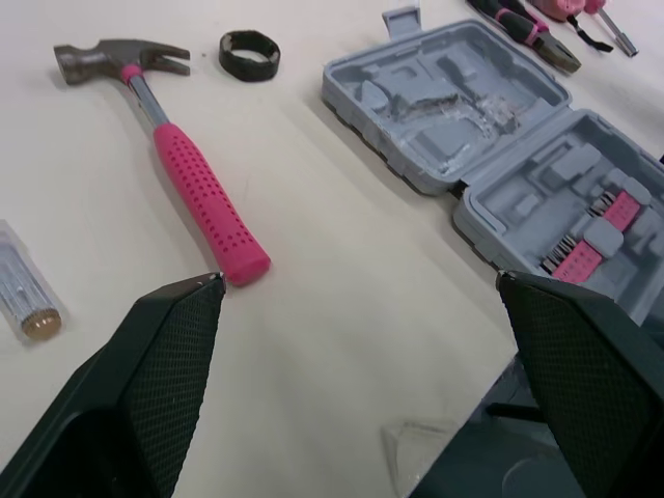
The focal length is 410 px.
1. Any idea how wide the pink handle at x=243, y=259 is? Answer in a sentence.
The physical width of the pink handle at x=243, y=259 comes out to 19 millimeters.
2. Seen from the camera, which is farther off, the pliers or the black tape roll? Answer in a sentence.
Between the pliers and the black tape roll, the more distant from the lens is the pliers.
3. Kindly provide the distance between the pink handle at x=243, y=259 and the black tape roll at x=243, y=67. Answer in a sentence.
A string stretched from the pink handle at x=243, y=259 to the black tape roll at x=243, y=67 would measure 153 millimeters.
